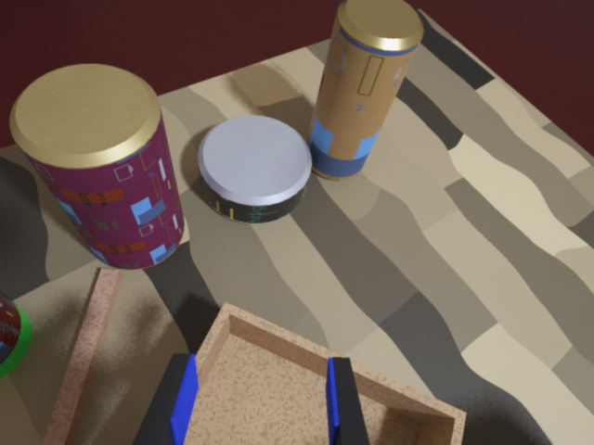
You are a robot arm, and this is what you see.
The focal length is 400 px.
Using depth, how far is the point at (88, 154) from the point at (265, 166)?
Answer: 14 cm
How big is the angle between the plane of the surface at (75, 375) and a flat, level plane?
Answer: 0°
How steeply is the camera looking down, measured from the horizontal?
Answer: 59°
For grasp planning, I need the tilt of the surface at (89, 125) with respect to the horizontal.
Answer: 0°
